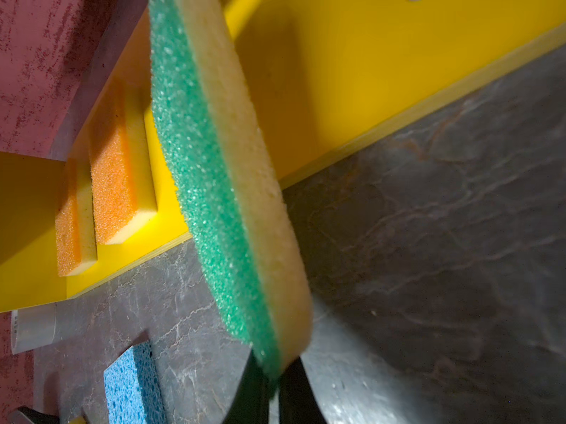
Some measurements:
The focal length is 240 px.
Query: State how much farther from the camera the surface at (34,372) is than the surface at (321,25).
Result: Roughly 0.373 meters farther from the camera.
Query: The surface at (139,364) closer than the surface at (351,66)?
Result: Nope.
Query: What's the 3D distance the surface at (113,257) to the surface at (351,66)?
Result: It comes to 0.251 meters.
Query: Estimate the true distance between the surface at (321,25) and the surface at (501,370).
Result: Around 0.130 meters.
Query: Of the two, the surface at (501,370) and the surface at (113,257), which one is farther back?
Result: The surface at (113,257) is the farther one.
